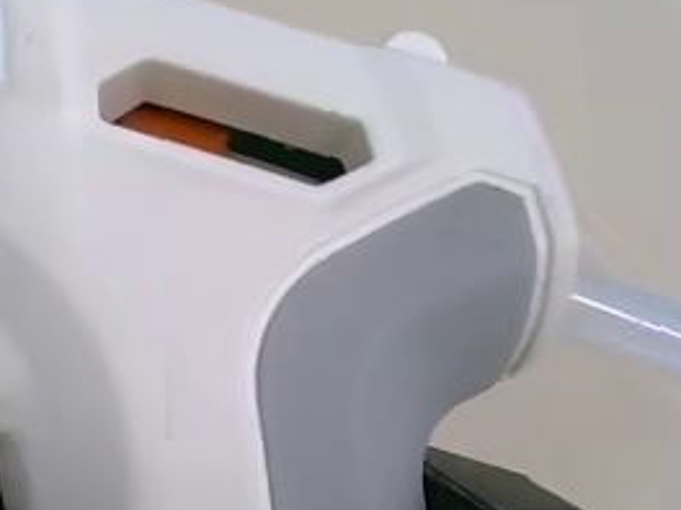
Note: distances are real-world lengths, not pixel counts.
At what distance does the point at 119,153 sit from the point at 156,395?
2.3cm

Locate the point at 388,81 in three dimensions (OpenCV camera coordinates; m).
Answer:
(0.004, -0.016, 0.099)

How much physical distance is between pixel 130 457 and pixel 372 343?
0.076ft

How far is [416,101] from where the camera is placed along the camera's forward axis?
0.098 m

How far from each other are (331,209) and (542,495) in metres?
0.028

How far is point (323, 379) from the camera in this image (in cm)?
7.9

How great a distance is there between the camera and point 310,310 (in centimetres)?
8.0

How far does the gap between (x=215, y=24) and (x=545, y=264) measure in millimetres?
38

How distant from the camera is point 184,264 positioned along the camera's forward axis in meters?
0.079

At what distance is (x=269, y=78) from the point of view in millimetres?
95

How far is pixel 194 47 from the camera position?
96mm

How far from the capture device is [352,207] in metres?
0.086

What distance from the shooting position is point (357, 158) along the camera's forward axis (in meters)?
0.094

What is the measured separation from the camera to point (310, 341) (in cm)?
7.9

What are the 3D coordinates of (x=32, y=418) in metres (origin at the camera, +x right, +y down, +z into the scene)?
(-0.023, 0.012, 0.073)

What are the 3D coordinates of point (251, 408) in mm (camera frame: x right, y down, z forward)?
(-6, 11, 73)

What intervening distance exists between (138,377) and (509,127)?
0.146 feet
